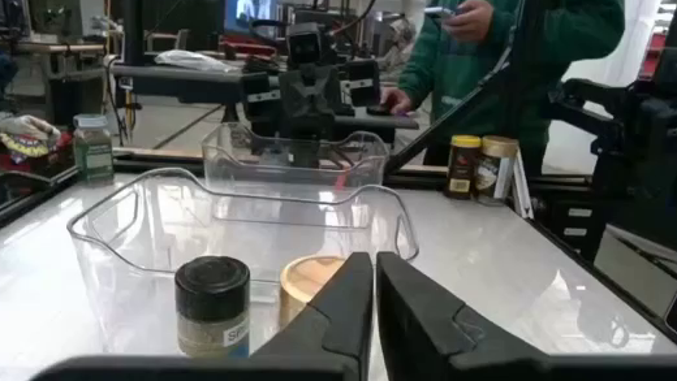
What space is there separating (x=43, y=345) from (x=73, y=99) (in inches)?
161.60

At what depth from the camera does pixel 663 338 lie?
416 mm

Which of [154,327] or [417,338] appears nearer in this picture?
[417,338]

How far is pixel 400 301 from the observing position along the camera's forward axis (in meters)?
0.08

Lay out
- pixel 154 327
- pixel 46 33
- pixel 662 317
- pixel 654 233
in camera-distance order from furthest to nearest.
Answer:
pixel 46 33 → pixel 654 233 → pixel 662 317 → pixel 154 327

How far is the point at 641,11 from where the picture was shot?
3465 millimetres

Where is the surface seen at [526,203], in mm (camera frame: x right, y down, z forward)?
(325, 23, 729)

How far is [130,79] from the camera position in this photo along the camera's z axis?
3.495ft

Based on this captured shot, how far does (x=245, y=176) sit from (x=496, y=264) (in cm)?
35.2

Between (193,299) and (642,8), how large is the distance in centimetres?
440.3

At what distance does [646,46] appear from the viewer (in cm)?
347.8

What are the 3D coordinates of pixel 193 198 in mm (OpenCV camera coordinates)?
(-223, 12, 644)

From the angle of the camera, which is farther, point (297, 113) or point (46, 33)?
point (46, 33)

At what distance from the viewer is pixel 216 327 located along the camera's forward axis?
0.786 ft

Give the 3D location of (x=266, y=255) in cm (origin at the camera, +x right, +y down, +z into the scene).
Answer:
(-8.4, 7.6, 49.0)

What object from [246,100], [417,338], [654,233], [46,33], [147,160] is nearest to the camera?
[417,338]

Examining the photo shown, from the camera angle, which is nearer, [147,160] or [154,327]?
[154,327]

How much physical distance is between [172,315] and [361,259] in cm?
33.1

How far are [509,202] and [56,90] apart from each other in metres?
4.00

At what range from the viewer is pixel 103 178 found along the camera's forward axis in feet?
2.23

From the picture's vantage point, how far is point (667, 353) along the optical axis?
0.40 meters

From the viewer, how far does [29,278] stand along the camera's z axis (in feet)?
1.36

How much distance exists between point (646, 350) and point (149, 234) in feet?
1.81
